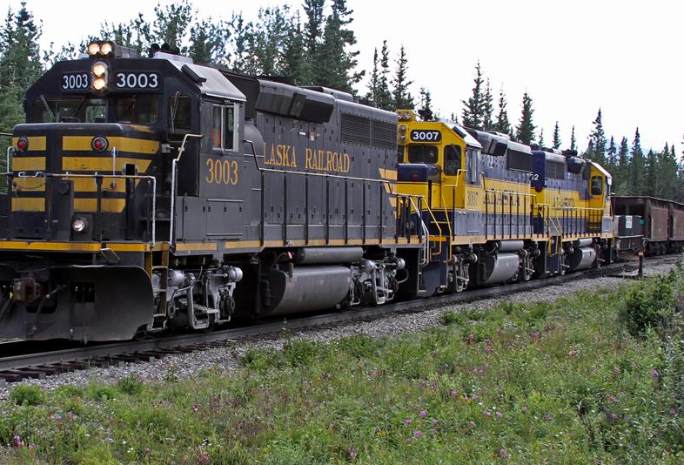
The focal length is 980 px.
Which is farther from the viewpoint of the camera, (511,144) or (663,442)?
(511,144)

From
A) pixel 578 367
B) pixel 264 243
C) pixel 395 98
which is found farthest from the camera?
pixel 395 98

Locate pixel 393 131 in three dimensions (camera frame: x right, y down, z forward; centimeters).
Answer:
(117, -232, 2281)

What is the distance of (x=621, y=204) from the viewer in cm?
4683

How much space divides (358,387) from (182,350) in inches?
146

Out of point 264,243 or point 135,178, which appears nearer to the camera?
point 135,178

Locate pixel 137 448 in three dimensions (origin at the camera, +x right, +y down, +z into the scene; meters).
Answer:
(-1.71, 1.80, 8.15)

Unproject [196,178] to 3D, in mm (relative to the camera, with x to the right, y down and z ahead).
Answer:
(-2149, -801, 14326)

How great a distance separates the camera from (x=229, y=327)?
54.8ft

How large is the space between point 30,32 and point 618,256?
49631 millimetres

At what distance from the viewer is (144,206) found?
1352 centimetres

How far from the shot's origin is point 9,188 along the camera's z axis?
1362 cm

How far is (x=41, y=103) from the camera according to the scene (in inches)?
574

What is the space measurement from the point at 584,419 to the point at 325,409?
2513 mm

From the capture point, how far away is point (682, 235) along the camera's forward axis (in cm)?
5405

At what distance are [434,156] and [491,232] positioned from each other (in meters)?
3.76

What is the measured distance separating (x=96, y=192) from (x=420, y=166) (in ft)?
40.5

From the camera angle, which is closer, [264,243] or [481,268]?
[264,243]

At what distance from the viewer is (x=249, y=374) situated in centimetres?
1162

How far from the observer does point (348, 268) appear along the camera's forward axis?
1968 centimetres

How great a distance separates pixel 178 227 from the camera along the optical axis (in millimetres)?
13929

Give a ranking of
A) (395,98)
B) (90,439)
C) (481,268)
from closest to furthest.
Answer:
(90,439)
(481,268)
(395,98)

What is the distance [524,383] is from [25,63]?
5521 cm
